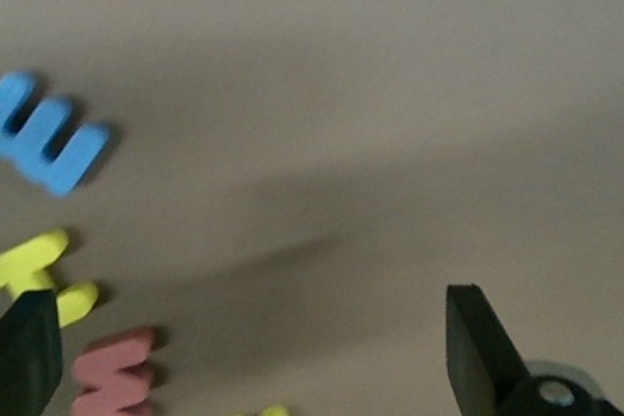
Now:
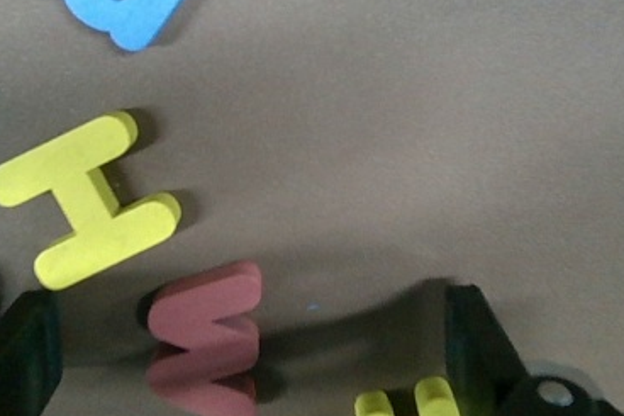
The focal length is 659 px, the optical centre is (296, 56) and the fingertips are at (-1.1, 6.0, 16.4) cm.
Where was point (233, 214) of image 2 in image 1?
[133, 297]
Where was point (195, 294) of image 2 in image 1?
[105, 351]
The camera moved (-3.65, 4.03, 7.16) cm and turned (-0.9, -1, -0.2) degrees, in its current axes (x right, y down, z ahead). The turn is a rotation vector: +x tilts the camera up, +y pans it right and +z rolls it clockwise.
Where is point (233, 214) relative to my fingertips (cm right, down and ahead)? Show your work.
Same point in image 1: (133, 297)
Lens distortion: small
Corrected for the turn = (133, 297) rotated by (0.9, 1, 0.2) degrees = (145, 284)
Disparity in x = 145 - 233 = -88 px
Pixels from centre = 145 - 296 = -151 px
Depth = (focal length * move right - pixels from centre * move ahead) / disparity = (659 * (-3.65) - (-151) * 7.16) / (-88) = (-2405.35 - (-1081.16)) / (-88) = -1324.19 / (-88) = 15.0 cm
Right of the camera = (x - centre x) * depth / focal length = (233 - 296) * 15.0 / 659 = -1.4 cm
Down from the camera = (y - centre y) * depth / focal length = (214 - 56) * 15.0 / 659 = 3.6 cm
Offset = (right, down, depth) - fingertips = (-1.4, 3.6, 15.0) - (-1.1, 6.0, 16.4) = (-0.3, -2.4, -1.4) cm
Would the fingertips close on that exact spot? no
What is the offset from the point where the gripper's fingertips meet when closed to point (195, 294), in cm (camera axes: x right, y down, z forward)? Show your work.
Same point in image 1: (105, 351)
Lens distortion: small
Corrected for the turn = (105, 351) rotated by (0.9, 1, 0.2) degrees = (118, 337)
Disparity in x = 118 - 195 = -77 px
Pixels from centre = 118 - 296 = -178 px
Depth = (focal length * move right - pixels from centre * move ahead) / disparity = (659 * (-3.65) - (-178) * 7.16) / (-77) = (-2405.35 - (-1274.48)) / (-77) = -1130.87 / (-77) = 14.7 cm
Right of the camera = (x - centre x) * depth / focal length = (195 - 296) * 14.7 / 659 = -2.3 cm
Down from the camera = (y - centre y) * depth / focal length = (294 - 56) * 14.7 / 659 = 5.3 cm
Offset = (right, down, depth) - fingertips = (-2.3, 5.3, 14.7) - (-1.1, 6.0, 16.4) = (-1.2, -0.7, -1.7) cm
Would the fingertips close on that exact spot? yes
